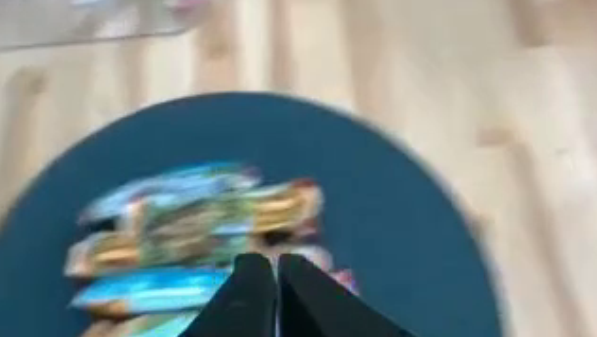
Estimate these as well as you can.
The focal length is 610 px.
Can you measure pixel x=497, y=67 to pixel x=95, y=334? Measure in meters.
0.390
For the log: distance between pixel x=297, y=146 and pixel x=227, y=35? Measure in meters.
0.141
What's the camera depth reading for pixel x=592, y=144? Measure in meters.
0.504
